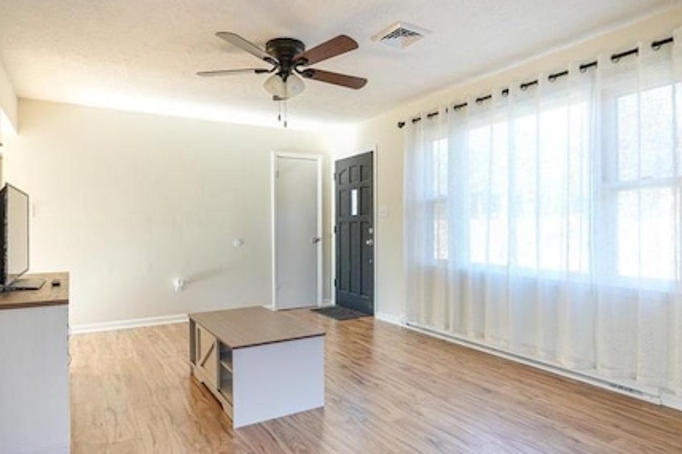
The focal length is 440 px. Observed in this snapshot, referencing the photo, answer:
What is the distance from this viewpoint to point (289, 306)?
621 cm

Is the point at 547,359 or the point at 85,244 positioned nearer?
the point at 547,359

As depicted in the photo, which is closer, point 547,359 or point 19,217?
point 19,217

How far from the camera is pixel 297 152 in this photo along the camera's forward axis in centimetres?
623

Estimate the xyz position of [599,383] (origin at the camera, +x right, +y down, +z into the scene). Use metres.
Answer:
(1.87, 1.12, 3.10)

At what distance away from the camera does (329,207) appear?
256 inches

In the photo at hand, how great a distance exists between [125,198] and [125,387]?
2621 mm

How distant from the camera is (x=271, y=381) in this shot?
269cm

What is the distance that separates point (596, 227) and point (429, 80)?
6.50 feet

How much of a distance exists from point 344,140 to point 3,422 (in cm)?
488

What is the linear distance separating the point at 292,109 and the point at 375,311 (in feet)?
8.63

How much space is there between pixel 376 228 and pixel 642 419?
341 cm

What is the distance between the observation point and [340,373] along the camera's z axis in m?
3.47

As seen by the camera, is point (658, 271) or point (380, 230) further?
point (380, 230)

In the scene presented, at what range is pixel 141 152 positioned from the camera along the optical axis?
530 centimetres

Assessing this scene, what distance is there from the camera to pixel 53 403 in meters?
2.22

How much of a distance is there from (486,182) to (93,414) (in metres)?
3.40

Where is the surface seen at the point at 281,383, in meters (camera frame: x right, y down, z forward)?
(-0.36, 0.96, 2.72)

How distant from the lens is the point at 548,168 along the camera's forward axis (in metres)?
3.34

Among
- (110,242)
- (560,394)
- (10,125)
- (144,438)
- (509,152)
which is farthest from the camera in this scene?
(110,242)

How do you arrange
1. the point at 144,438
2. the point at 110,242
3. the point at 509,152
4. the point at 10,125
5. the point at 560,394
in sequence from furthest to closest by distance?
the point at 110,242
the point at 10,125
the point at 509,152
the point at 560,394
the point at 144,438

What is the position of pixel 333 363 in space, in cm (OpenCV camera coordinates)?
(-5, 116, 373)

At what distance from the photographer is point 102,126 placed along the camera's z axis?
510 cm
